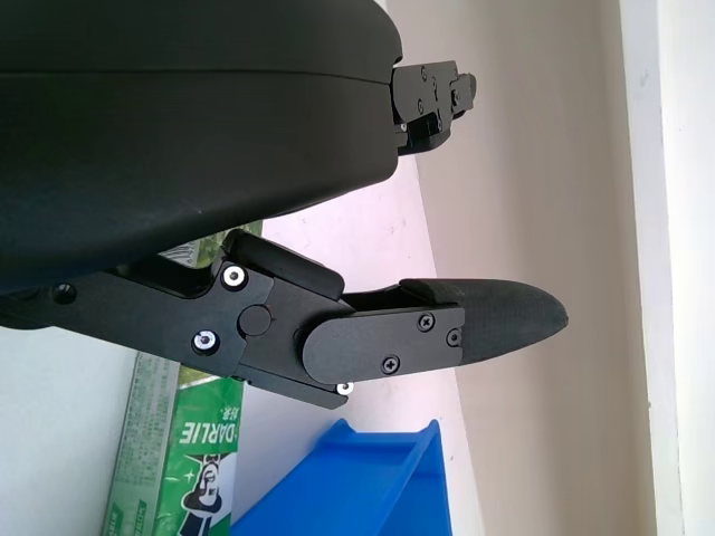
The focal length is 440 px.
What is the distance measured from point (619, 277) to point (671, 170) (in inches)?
3.64

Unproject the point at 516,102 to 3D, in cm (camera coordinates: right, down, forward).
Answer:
(13.3, -13.4, 36.1)

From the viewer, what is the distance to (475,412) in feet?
1.52

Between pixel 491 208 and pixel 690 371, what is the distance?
0.22m

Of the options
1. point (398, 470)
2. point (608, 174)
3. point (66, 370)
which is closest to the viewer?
point (66, 370)

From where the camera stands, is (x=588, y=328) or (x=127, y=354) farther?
(x=588, y=328)

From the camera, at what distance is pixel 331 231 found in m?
0.26

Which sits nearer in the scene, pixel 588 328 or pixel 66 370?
pixel 66 370

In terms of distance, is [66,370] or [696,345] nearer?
[66,370]

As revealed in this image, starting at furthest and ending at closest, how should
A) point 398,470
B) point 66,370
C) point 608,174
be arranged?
point 608,174 > point 398,470 > point 66,370

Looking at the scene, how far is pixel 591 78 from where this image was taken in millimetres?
330

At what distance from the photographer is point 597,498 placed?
436 millimetres

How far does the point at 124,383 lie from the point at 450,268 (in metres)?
0.32

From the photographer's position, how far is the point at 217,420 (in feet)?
0.50

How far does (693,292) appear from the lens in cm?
34.8

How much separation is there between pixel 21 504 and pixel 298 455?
12.5cm

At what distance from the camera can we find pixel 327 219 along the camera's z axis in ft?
0.84

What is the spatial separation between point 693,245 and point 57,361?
0.41 meters

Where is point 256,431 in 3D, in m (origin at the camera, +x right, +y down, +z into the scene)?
(-0.046, 0.077, 0.201)

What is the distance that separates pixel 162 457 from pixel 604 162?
35.9 cm

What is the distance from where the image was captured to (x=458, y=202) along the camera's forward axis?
402mm

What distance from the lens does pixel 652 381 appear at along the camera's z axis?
14.76 inches

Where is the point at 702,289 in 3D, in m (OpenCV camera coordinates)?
(0.277, 0.021, 0.348)
